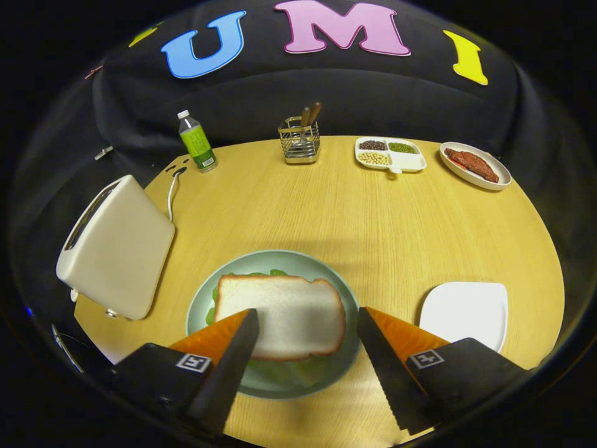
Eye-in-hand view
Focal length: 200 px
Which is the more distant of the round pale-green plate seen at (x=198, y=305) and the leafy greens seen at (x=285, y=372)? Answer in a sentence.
The round pale-green plate is further.
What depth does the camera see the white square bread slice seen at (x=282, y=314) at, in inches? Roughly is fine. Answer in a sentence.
It's roughly 7 inches from the lens.
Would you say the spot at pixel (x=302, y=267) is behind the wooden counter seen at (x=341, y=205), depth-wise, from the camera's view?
no
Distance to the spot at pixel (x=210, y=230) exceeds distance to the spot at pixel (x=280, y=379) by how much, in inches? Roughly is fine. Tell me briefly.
8 inches behind.
